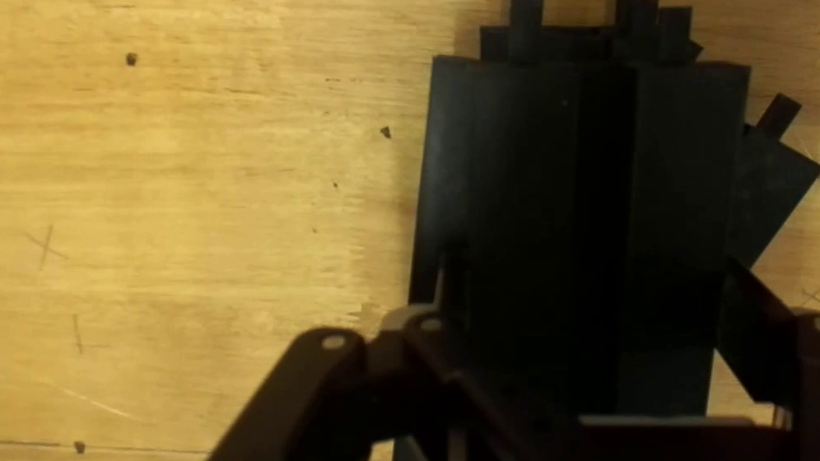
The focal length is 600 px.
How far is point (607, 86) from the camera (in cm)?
14.3
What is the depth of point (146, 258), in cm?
23.5
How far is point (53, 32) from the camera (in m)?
0.21
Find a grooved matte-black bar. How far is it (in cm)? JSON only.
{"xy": [689, 96], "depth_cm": 13.7}
